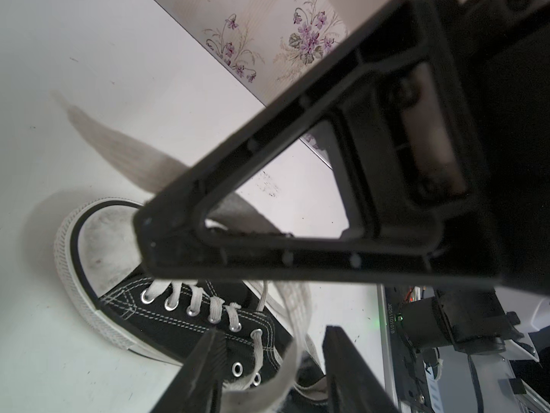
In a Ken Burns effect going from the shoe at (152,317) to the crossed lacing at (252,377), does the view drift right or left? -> right
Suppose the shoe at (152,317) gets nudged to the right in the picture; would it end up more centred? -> yes
